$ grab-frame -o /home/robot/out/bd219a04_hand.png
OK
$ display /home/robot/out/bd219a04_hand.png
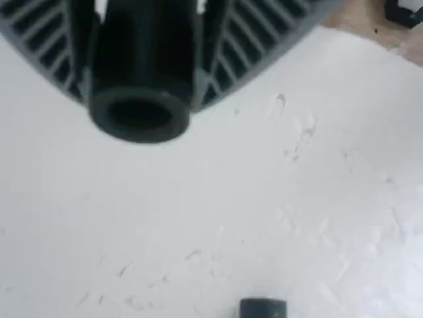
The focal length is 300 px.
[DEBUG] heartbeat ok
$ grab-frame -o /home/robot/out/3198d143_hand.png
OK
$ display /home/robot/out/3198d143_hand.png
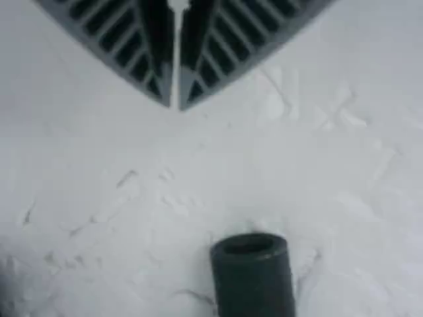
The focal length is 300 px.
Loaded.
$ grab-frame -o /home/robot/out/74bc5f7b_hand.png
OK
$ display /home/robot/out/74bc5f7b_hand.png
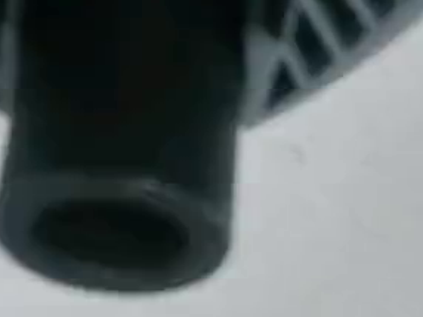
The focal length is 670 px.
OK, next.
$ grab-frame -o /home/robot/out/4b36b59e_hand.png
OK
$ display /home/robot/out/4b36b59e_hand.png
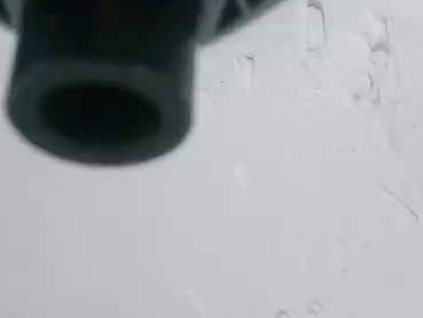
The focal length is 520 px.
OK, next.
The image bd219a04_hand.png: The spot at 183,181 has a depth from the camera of 26.3 cm.
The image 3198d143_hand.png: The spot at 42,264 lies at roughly 14.6 cm from the camera.
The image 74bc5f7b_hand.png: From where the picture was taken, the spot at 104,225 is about 8.7 cm away.
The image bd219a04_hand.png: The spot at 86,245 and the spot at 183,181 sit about 10.5 cm from each other.
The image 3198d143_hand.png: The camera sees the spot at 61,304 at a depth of 14.1 cm.
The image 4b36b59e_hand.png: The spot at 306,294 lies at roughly 26.7 cm from the camera.
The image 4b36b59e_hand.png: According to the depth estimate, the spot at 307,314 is 26.7 cm from the camera.
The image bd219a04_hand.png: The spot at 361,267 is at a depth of 29.1 cm.
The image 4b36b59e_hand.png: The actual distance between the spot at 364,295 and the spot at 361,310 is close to 0.7 cm.
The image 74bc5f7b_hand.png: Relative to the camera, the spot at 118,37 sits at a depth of 8.1 cm.
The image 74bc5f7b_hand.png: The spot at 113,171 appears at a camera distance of 7.3 cm.
